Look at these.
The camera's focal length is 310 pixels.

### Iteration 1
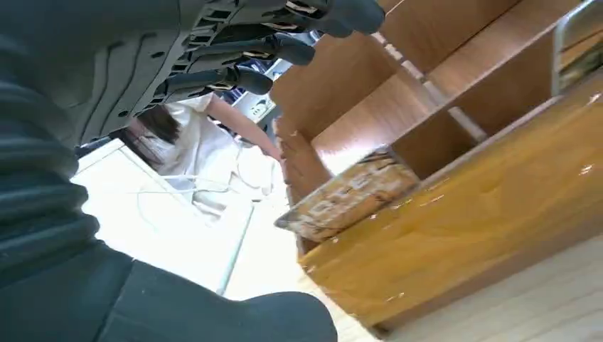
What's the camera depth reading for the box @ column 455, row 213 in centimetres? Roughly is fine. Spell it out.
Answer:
thirteen centimetres

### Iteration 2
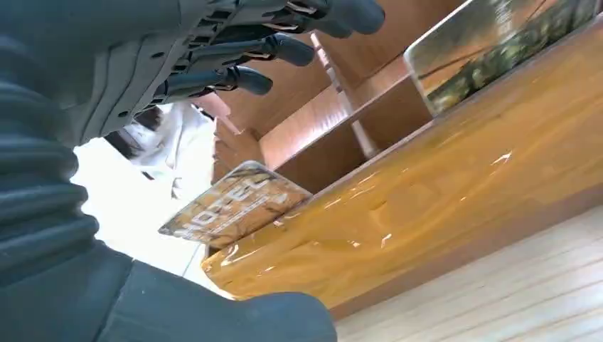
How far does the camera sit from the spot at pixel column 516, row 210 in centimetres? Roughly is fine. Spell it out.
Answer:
twelve centimetres
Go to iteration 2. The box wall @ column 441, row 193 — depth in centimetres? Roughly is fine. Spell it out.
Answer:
twelve centimetres
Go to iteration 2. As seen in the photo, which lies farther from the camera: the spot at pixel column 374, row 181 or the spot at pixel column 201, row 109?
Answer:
the spot at pixel column 201, row 109
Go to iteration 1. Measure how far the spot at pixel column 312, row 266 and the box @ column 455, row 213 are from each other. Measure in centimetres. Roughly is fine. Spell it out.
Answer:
seven centimetres
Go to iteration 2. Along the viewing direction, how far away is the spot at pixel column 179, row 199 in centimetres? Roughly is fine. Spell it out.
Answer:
eighty-nine centimetres
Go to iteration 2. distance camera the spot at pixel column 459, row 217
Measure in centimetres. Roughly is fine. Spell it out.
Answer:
twelve centimetres
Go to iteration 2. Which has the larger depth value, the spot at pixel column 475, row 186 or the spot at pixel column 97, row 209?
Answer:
the spot at pixel column 97, row 209
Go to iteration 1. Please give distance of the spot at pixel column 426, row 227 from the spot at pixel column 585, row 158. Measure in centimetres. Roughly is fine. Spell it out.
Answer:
six centimetres
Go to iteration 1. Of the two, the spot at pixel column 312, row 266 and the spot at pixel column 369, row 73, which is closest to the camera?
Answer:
the spot at pixel column 312, row 266
